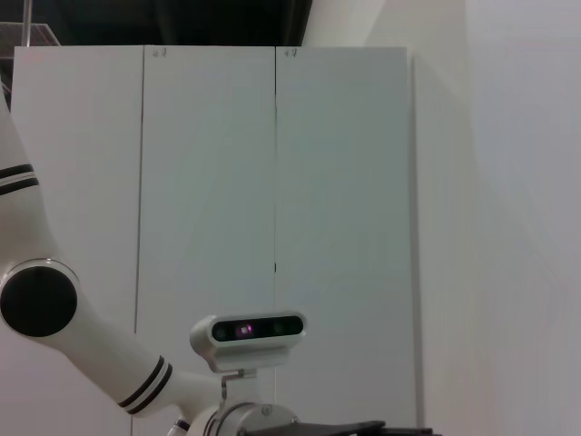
Tell me the distance from the viewpoint to pixel <182, 116>. Measure in mm. Leave out the unit.
1204
Could you estimate how far pixel <422, 226> is from the camera, in mm? Leave out the unit.
1144
Tell me the distance from the camera to pixel <312, 166>. Measure in mm. Leave out the unit.
1183
How far are pixel <129, 312> and pixel <440, 91> from each other, in mm? Leave out the unit.
765
I want to know how far pixel <409, 192> is from the camera. Measure in mm. Leave out the unit.
1178
Length of the straight line joining pixel <182, 116> and pixel <409, 192>, in mm? Leave out the unit.
519
What is the depth value of pixel <416, 100>, in mm? Leave out the unit.
1196
